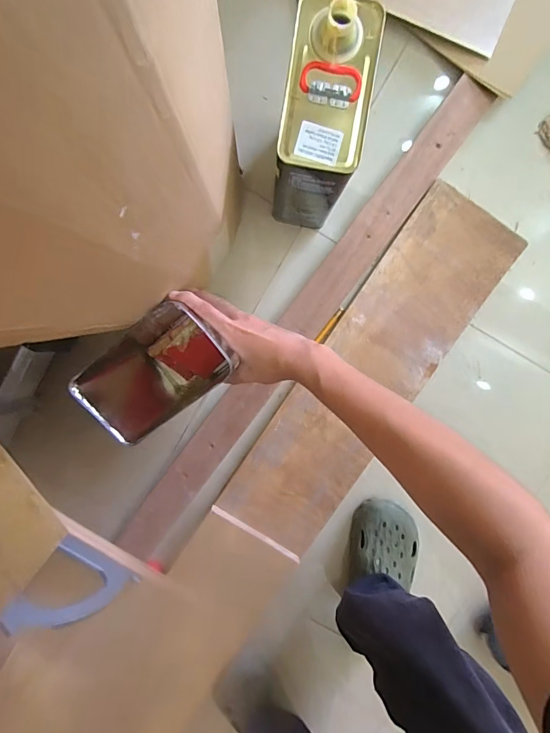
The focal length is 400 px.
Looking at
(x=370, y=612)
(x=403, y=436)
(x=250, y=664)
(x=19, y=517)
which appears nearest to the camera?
(x=403, y=436)

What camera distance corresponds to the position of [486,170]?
2.177 feet

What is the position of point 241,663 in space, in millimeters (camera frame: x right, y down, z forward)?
(-60, 535, 715)

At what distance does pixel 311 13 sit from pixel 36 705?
838 millimetres

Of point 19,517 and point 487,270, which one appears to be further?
point 487,270

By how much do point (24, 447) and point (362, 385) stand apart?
0.582 m

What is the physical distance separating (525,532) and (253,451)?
48.7cm

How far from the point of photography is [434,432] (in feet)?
0.977

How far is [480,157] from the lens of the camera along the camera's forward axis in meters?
0.658

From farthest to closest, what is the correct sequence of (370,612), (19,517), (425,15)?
(425,15), (370,612), (19,517)

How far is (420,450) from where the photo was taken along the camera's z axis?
287 mm

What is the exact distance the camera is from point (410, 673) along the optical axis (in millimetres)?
436

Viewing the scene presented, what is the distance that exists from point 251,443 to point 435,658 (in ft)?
1.258

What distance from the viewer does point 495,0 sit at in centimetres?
60.7

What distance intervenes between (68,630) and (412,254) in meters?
0.712

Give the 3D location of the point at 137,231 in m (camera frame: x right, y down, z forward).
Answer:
(-0.086, -0.085, 0.248)

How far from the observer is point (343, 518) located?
739 mm

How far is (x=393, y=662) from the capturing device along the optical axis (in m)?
0.471

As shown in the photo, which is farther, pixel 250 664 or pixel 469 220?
pixel 250 664

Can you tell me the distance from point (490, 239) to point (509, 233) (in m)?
0.030

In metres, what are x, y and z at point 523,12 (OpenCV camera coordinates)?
(0.379, -0.540, 0.604)

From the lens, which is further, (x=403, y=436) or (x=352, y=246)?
(x=352, y=246)

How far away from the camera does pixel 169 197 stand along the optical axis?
0.262 m
